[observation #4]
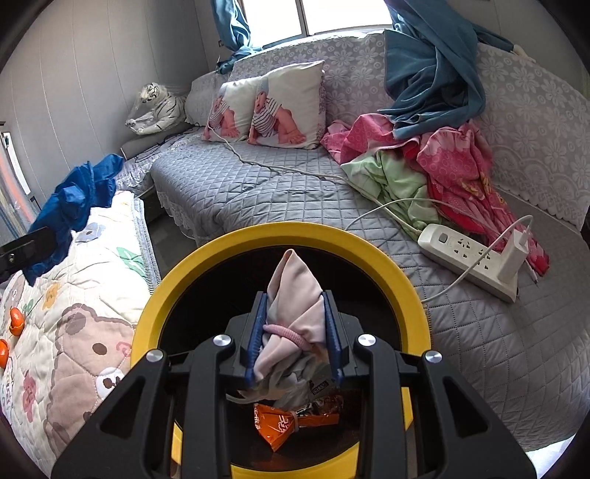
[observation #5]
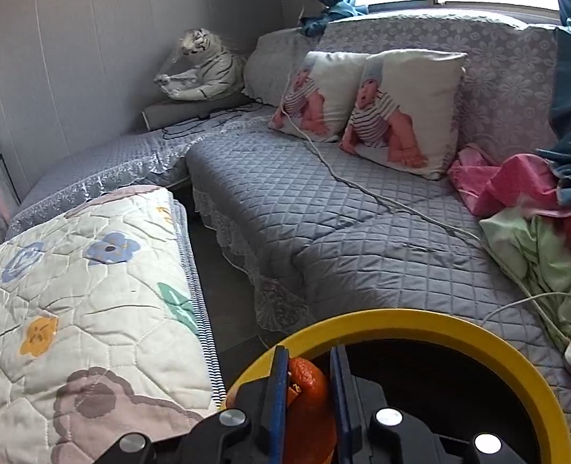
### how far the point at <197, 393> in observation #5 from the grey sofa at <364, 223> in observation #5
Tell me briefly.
roughly 433 mm

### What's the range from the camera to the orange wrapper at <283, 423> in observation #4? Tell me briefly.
About 200 mm from the camera.

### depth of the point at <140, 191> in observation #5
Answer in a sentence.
The point at <140, 191> in observation #5 sits about 577 mm away.

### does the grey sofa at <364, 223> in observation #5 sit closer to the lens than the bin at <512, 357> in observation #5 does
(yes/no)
no

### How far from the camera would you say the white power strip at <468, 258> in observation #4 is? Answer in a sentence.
The white power strip at <468, 258> in observation #4 sits about 266 mm away.

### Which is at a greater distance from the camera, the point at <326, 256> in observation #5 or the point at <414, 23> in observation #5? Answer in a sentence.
The point at <414, 23> in observation #5 sits farther back.

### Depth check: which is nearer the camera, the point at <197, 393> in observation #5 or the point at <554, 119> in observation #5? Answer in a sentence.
The point at <197, 393> in observation #5 sits closer.

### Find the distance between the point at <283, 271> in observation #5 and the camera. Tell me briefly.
Depth: 606 mm.

